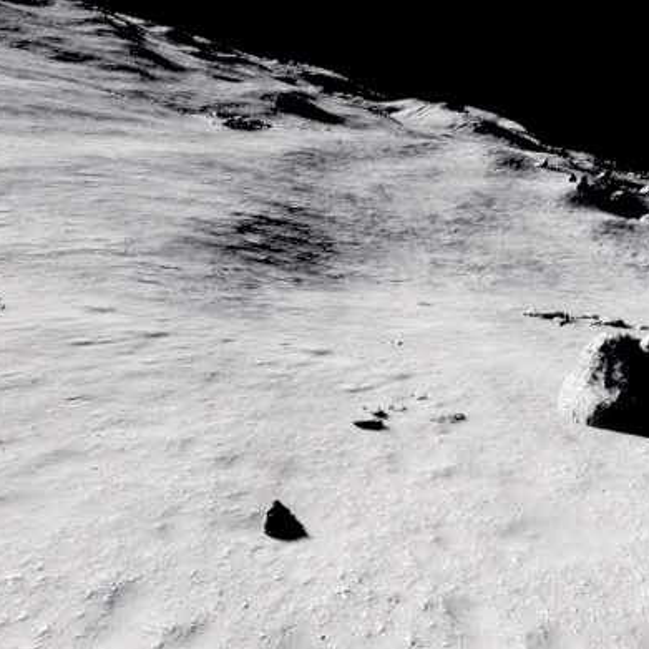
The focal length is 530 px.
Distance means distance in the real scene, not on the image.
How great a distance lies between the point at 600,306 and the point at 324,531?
37971mm

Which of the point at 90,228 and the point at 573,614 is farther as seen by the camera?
the point at 90,228

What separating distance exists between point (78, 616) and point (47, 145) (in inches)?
2660

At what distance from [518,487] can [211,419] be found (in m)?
6.54

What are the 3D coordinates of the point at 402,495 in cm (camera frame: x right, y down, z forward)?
(140, 307, 935)

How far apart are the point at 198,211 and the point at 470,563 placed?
3680 centimetres

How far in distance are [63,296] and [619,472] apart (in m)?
18.8

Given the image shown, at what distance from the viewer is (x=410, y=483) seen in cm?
980

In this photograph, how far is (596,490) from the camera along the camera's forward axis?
32.0ft

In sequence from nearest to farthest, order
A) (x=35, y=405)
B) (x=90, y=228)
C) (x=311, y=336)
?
(x=35, y=405), (x=311, y=336), (x=90, y=228)

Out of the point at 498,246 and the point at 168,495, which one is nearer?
the point at 168,495

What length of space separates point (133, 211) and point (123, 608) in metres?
33.8

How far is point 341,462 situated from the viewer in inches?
412

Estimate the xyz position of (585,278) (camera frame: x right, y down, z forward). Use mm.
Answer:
(27285, -4791, 55142)

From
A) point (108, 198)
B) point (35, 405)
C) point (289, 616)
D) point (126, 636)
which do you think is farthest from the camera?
point (108, 198)

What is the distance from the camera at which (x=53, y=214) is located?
32698 millimetres

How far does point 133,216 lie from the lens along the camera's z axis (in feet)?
115

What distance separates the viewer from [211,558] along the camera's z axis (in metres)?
7.30

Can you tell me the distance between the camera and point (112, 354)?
15094 mm

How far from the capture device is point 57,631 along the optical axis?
19.5ft

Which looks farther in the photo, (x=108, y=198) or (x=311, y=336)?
(x=108, y=198)

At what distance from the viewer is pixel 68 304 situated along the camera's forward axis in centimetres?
1887

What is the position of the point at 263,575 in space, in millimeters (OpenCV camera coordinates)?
(-824, 3381, 7049)
